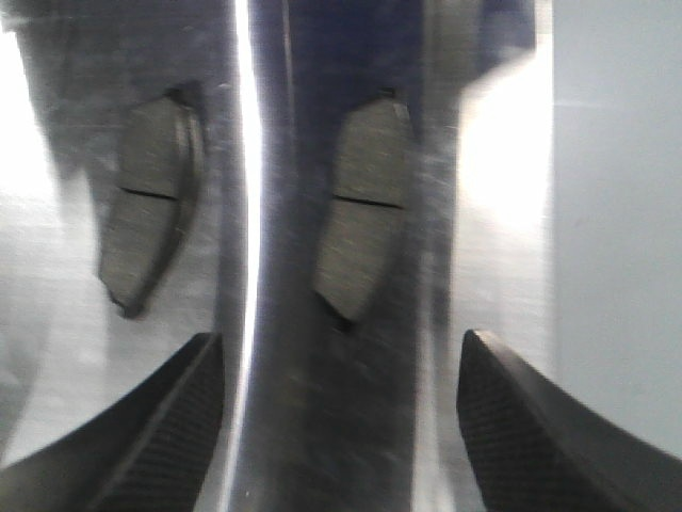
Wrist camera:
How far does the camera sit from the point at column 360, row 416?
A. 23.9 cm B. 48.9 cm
A.
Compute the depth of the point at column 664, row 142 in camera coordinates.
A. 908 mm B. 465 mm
A.
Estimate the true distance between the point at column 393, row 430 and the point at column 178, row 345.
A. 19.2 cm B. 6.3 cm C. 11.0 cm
C.
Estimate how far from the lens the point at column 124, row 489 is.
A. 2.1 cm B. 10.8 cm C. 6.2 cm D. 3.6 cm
C.
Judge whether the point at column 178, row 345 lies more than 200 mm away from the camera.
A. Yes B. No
A.
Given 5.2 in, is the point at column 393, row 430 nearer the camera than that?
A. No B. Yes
A.
